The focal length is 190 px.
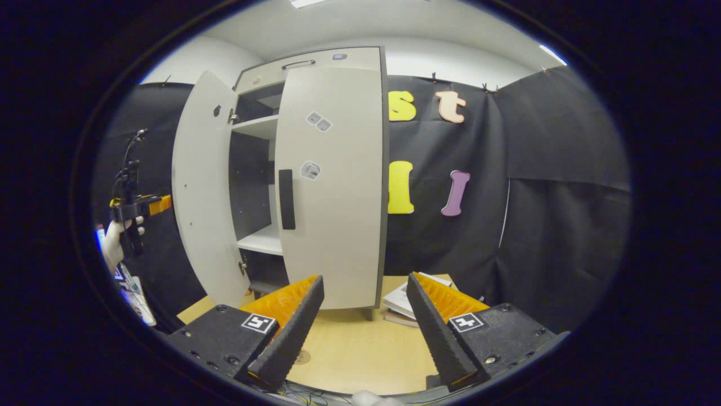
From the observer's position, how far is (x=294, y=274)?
1.537 feet

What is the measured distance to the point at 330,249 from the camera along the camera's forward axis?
18.07 inches

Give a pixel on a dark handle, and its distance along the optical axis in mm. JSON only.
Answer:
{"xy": [286, 198], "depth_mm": 400}

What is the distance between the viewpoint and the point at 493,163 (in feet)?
2.747

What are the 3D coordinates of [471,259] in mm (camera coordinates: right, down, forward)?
(740, 399, 997)

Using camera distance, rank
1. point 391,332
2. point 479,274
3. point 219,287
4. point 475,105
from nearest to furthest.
point 219,287 < point 391,332 < point 475,105 < point 479,274

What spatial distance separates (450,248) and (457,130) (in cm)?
82.0

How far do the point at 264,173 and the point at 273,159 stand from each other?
0.087 metres

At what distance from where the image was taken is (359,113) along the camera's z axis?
39.1cm

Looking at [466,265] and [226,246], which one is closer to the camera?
[226,246]

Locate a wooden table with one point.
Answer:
(360, 350)

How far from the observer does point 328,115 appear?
0.395 meters

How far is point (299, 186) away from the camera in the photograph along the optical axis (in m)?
0.428

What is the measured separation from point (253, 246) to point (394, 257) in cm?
83.0

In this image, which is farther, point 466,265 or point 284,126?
point 466,265

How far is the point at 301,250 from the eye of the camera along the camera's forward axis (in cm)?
45.5

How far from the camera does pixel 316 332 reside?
1.635 feet

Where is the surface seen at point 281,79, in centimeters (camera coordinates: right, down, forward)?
(-24.7, -44.9, 38.0)

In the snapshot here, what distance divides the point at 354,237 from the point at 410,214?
2.109ft

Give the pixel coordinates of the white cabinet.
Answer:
(326,62)
